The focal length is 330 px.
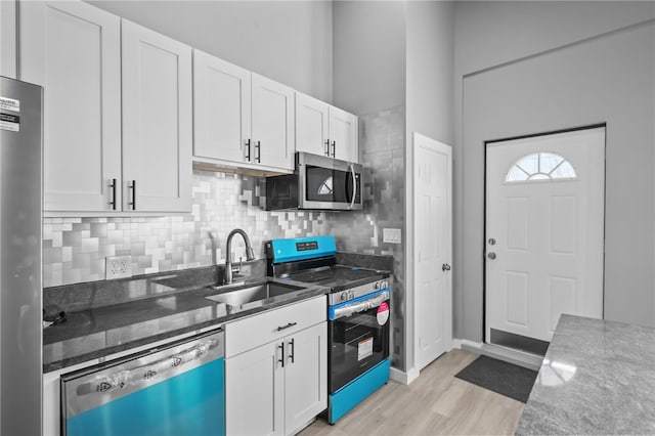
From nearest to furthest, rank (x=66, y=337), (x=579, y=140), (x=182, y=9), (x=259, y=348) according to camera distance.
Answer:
1. (x=66, y=337)
2. (x=259, y=348)
3. (x=182, y=9)
4. (x=579, y=140)

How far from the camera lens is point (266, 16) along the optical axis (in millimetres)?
2705

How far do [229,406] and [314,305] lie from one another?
0.72m

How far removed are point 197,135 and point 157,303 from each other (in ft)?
3.07

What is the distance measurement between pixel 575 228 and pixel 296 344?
2.56 m

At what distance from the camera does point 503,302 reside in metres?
3.28

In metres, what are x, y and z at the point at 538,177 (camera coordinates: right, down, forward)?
(1.94, -0.37, 3.05)

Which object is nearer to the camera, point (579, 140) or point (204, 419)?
point (204, 419)

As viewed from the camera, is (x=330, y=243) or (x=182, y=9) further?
(x=330, y=243)

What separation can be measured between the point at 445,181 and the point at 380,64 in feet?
4.20

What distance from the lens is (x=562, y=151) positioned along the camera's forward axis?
2914 mm

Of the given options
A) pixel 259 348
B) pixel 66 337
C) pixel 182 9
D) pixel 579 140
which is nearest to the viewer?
pixel 66 337

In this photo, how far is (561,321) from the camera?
4.91ft

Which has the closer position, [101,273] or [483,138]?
[101,273]

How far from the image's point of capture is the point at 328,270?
2934mm

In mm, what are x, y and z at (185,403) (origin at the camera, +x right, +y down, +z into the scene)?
(-604, 792, 1422)

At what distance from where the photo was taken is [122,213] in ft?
5.16

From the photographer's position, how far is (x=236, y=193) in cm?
245

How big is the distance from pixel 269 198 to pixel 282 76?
1090 millimetres

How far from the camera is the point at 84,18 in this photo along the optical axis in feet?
4.70

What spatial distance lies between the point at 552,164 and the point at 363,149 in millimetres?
1686

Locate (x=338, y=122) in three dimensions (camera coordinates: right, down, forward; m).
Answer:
(0.09, -0.81, 2.82)

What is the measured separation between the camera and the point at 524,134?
3.08 m
